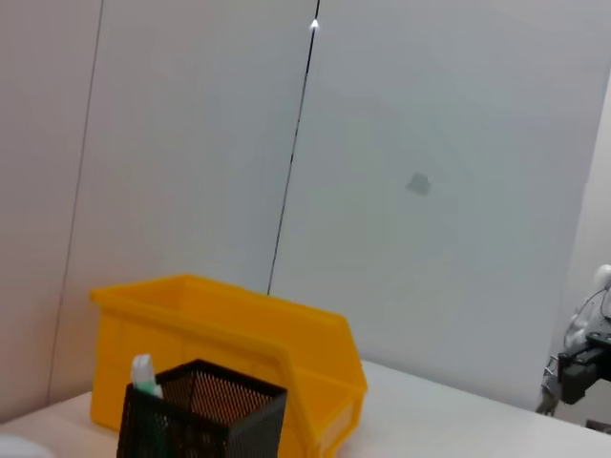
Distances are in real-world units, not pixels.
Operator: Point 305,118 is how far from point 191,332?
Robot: 48.3 centimetres
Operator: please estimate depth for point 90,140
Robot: 52.1 centimetres
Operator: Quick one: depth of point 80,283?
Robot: 54.7 centimetres
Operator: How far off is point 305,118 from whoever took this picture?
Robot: 85.8 centimetres
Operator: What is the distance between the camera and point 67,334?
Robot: 54.5 centimetres
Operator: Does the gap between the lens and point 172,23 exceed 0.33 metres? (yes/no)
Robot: yes
